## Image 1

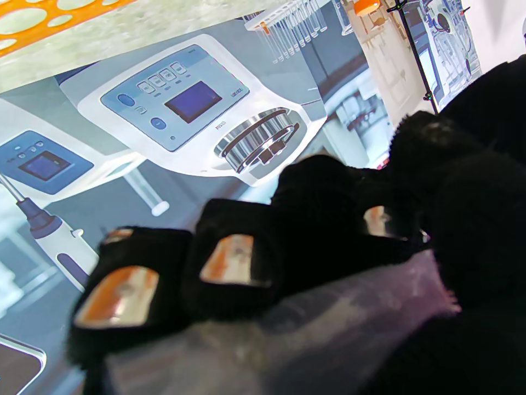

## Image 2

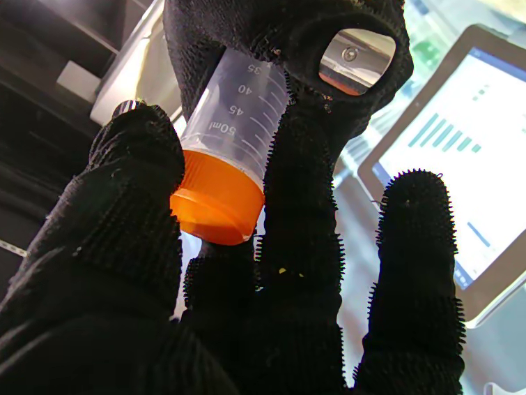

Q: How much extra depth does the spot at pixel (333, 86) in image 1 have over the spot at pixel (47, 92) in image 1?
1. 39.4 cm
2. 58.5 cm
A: 2
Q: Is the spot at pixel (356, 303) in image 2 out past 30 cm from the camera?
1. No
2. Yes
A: 2
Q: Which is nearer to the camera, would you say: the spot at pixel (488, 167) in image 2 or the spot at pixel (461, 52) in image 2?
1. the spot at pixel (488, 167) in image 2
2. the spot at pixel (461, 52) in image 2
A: 1
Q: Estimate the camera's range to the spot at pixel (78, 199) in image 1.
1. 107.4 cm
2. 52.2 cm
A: 2
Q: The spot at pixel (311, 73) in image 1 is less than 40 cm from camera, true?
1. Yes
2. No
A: 2
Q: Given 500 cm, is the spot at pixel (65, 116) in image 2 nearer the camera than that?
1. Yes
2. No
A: 1
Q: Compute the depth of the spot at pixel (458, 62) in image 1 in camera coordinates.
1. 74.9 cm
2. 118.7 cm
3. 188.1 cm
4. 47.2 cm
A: 3
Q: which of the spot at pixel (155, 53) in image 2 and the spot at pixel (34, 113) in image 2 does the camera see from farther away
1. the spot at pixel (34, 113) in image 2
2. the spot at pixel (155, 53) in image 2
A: 1
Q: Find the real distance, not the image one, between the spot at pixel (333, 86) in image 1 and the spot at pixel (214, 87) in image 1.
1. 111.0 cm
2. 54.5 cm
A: 2
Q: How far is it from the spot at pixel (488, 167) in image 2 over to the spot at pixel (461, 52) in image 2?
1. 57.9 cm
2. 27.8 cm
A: 2
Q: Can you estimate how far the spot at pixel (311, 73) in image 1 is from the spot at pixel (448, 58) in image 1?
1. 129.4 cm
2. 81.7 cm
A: 1
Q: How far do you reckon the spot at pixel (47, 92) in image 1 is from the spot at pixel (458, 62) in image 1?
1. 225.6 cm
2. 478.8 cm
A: 1
